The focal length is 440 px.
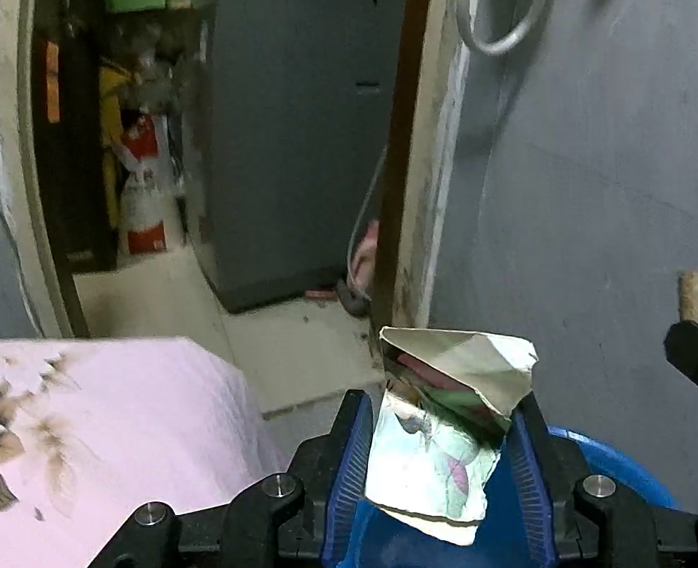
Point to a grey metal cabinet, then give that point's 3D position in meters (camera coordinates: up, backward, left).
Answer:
(296, 130), at (0.363, -1.004, 0.136)

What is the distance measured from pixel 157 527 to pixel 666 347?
6.79 inches

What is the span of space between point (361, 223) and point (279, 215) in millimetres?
229

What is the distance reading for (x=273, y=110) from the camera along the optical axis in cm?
95.8

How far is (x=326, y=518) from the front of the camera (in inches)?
2.96

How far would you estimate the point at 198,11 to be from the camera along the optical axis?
0.929 meters

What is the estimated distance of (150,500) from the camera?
180mm

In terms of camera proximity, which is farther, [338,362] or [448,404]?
[338,362]

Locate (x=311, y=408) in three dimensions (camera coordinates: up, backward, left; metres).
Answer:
(-0.267, -0.925, 0.086)

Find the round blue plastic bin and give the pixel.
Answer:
(632, 481)

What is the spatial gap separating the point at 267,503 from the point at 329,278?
1192 mm

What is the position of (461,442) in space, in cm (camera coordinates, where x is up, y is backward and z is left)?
(-4.2, -10.8, -2.9)

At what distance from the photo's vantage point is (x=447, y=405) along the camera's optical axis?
0.112 meters

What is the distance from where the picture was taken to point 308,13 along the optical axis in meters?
0.874

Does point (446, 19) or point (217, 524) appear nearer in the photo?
point (217, 524)

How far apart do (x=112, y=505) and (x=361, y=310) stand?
41.12 inches

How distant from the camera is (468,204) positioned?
835 millimetres

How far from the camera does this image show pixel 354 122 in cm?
106.0

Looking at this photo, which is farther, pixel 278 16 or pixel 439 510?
pixel 278 16
